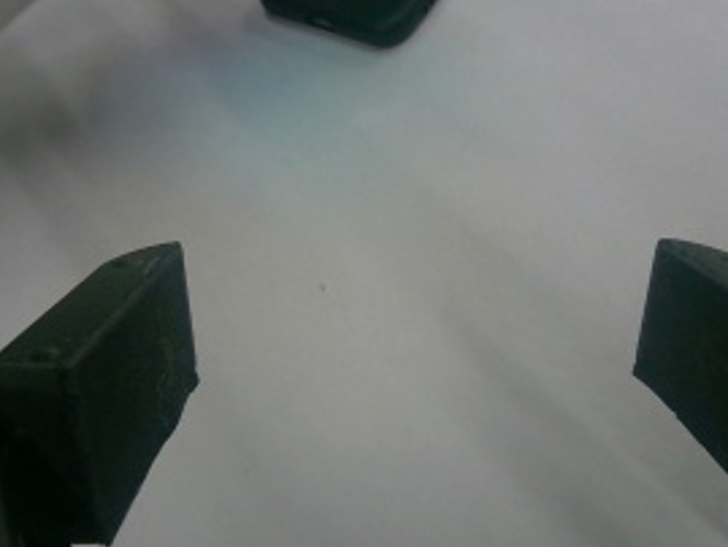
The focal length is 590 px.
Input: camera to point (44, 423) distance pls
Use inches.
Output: 2.7 in, roughly.
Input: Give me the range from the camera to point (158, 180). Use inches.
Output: The depth is 9.3 in.
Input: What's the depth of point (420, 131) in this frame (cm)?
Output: It's 20.6 cm away.
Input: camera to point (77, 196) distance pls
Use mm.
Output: Close to 248 mm.
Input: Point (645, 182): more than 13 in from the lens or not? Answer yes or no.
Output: no
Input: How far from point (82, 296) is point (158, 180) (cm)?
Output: Around 16.4 cm, point to point.
